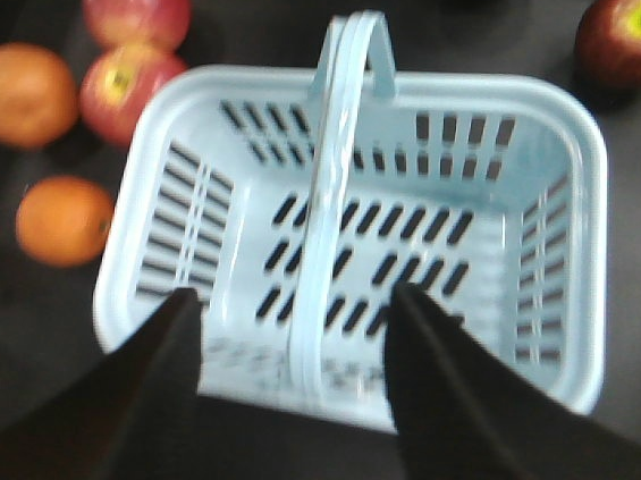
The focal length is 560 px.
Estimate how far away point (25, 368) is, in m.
0.52
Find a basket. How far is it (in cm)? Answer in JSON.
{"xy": [287, 193], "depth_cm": 49.4}
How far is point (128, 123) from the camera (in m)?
0.46
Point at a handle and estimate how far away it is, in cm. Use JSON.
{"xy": [357, 38], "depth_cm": 23.8}
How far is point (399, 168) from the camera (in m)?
0.47
